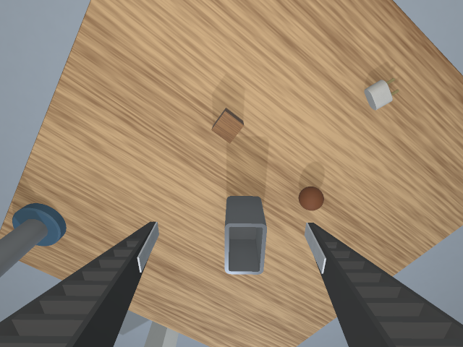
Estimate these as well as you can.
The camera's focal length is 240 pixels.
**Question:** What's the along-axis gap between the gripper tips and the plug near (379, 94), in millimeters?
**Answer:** 265 mm

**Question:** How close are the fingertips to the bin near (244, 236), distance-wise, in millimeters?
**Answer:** 371 mm

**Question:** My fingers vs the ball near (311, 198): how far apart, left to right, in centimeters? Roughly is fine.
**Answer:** right 13 cm

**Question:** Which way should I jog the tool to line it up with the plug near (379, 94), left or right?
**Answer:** right

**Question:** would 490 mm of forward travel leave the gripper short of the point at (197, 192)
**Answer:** nope

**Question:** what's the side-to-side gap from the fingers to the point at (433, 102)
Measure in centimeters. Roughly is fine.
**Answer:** right 32 cm

